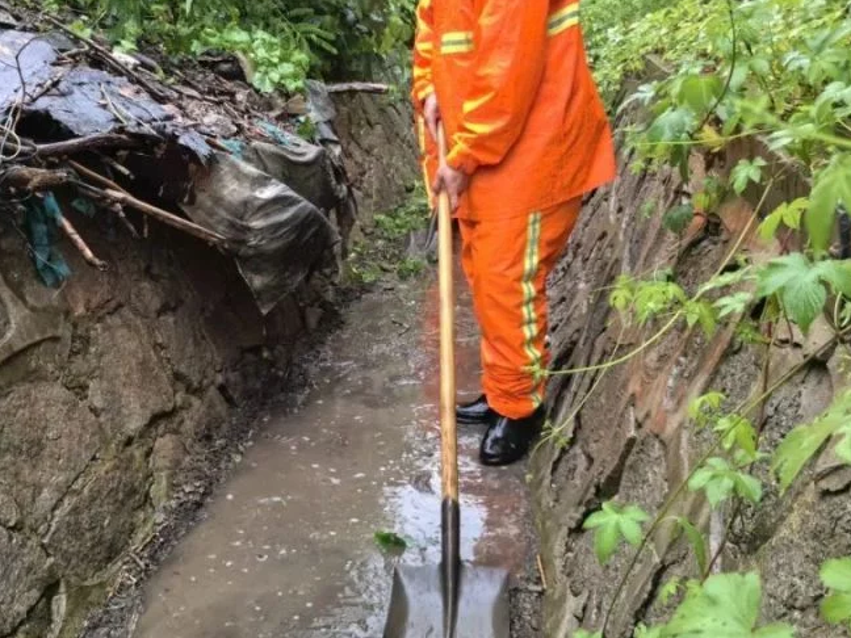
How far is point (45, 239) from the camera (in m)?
2.859
